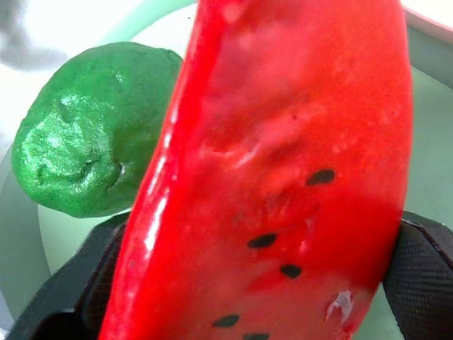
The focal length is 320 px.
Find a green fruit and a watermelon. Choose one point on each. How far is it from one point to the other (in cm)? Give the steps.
Green fruit: pixel (88, 135), depth ≈ 9.7 cm
Watermelon: pixel (260, 235), depth ≈ 5.9 cm
Offset in the image plane ≈ 5.5 cm
Depth offset = 9.7 − 5.9 = 3.8 cm
Straight-line distance = √(offset in the image plane² + depth offset²) = √(5.5² + 3.8²) = 6.7 cm
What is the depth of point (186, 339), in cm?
5.7
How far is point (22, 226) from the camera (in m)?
0.15
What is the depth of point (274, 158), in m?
0.06
